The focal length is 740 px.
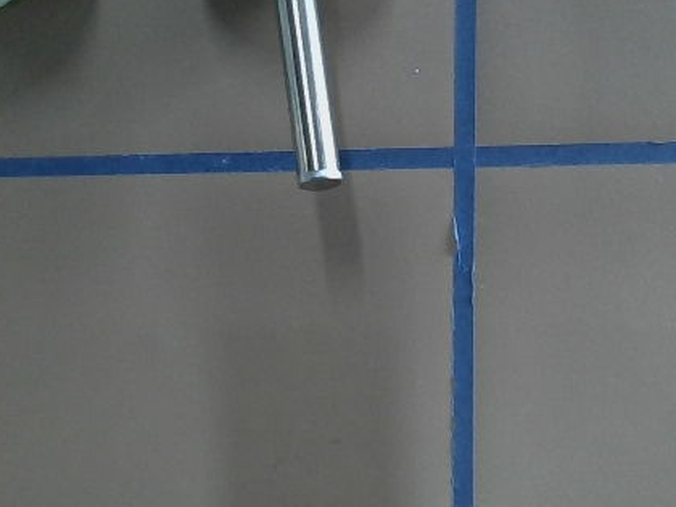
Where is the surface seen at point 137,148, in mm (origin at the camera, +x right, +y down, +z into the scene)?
(-100, -52, 388)

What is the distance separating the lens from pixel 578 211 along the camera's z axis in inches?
13.56

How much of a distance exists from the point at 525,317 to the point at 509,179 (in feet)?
0.218

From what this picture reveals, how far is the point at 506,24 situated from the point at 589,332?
150mm

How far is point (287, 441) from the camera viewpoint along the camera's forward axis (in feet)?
1.210

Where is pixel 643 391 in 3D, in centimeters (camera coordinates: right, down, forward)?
(14.3, 6.5, 33.6)

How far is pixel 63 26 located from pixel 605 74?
0.888ft

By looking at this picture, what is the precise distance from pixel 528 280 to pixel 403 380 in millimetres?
77

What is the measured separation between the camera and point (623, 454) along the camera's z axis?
1.105 feet

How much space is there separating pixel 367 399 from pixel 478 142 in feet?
0.445

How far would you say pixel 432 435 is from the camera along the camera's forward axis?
0.355 m

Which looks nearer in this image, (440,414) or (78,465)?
(440,414)

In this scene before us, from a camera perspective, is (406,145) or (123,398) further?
(123,398)

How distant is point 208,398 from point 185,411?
1.4 cm

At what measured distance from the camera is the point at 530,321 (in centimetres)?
34.7

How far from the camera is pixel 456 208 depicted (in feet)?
1.167

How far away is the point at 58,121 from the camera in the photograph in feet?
1.302

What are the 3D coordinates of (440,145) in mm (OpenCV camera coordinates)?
(49, -52, 358)

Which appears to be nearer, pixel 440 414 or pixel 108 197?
pixel 440 414

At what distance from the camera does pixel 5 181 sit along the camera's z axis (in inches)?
15.83

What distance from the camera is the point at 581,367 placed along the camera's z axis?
0.342 metres
